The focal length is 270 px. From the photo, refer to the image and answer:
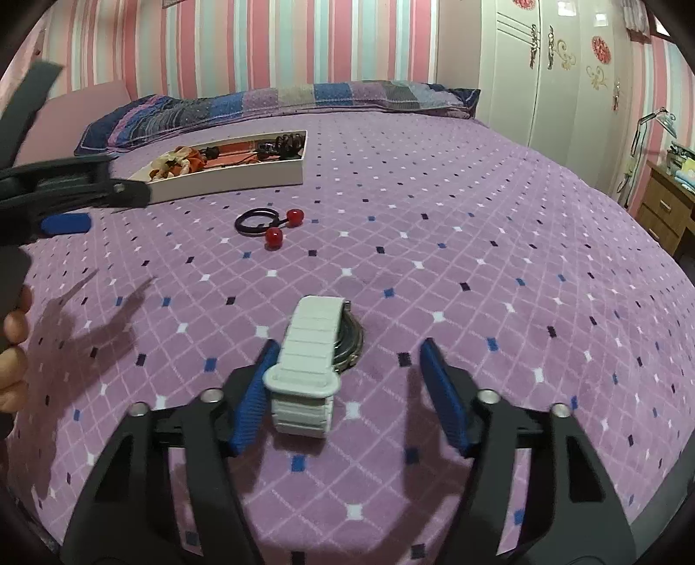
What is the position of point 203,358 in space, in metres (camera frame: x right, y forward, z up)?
(-0.081, 0.131, -0.046)

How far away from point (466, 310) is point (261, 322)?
125mm

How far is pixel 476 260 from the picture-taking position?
7.67 inches

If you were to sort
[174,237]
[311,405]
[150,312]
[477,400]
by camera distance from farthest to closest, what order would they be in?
[174,237] > [150,312] > [311,405] > [477,400]

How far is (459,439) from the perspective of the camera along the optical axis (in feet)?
0.205

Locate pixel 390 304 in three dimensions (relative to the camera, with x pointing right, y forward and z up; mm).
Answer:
(27, 162, -17)

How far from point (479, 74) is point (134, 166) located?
1507 mm

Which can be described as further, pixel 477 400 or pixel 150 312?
pixel 150 312

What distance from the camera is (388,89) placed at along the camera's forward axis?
1.049 meters

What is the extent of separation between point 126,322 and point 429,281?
221 millimetres

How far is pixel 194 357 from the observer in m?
0.131

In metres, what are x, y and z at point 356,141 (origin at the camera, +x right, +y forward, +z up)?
(0.022, 0.527, 0.289)

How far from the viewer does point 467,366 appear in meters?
0.125

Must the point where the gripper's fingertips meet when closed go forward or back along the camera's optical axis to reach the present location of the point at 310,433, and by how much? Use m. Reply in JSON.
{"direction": "back", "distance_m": 0.035}

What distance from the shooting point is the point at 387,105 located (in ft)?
3.373

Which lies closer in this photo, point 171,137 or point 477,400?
point 477,400

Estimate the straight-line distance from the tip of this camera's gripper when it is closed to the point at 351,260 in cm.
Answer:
8.5

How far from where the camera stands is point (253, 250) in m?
0.208

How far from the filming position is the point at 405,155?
1.451ft

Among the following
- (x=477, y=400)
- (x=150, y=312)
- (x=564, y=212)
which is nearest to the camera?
(x=477, y=400)

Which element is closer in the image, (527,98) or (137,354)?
(137,354)

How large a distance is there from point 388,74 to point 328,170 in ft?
5.222

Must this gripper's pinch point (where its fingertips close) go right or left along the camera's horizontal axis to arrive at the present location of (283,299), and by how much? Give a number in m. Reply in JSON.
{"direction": "left", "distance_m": 0.041}

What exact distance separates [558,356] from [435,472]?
10.4cm

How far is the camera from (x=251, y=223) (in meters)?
0.248

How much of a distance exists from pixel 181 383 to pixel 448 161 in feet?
1.612

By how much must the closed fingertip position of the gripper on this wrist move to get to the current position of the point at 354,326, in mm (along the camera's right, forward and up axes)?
(3, 11, 10)
